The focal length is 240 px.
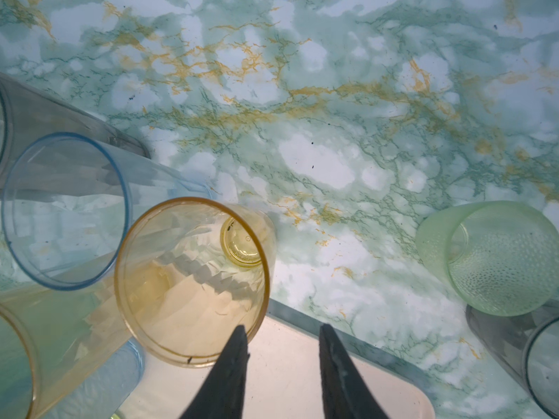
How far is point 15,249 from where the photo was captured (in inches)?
5.28

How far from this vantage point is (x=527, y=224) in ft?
0.53

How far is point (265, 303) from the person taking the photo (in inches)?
4.76

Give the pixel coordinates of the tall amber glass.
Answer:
(193, 283)

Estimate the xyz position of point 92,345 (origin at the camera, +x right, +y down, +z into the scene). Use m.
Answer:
(-0.134, 0.091, 0.168)

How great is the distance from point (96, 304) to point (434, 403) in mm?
326

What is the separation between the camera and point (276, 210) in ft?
0.86

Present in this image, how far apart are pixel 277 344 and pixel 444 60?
329 millimetres

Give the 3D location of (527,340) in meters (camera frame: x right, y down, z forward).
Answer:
(0.171, 0.085, 0.166)

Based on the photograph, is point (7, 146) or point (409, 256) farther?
point (409, 256)

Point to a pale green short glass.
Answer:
(494, 258)

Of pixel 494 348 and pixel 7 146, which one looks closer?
pixel 7 146

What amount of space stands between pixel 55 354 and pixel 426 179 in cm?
32.3

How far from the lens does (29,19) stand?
0.29 m

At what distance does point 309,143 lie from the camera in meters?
0.26

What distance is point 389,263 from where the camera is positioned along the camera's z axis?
0.816 feet

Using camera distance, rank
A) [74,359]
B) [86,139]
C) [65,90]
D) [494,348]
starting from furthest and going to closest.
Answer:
[65,90] > [494,348] > [74,359] > [86,139]

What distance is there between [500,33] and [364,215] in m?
0.22

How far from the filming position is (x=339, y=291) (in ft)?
0.84
